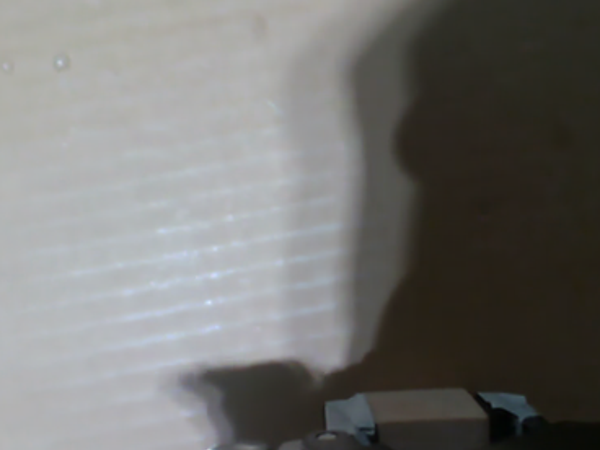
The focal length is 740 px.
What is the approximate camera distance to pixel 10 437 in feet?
0.716

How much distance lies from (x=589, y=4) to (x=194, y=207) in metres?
0.131

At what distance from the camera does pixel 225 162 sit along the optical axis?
0.720ft

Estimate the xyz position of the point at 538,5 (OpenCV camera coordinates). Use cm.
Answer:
(7.0, -6.4, 22.1)

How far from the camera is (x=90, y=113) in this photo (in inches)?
8.59

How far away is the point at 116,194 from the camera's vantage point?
0.717 ft

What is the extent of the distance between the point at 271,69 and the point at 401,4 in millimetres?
43

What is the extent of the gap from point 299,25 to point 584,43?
0.085m

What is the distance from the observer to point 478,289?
0.222 metres

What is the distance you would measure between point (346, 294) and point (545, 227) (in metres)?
0.063

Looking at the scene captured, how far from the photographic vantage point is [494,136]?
0.726ft

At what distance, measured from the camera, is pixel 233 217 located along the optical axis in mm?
220

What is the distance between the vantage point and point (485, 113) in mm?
221

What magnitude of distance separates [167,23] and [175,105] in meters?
0.024

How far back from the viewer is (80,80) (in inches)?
8.58

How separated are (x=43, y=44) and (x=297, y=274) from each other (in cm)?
10.0

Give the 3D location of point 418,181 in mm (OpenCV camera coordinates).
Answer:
(35, -13, 221)

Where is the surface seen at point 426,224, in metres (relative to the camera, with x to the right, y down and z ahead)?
(0.038, 0.000, 0.221)
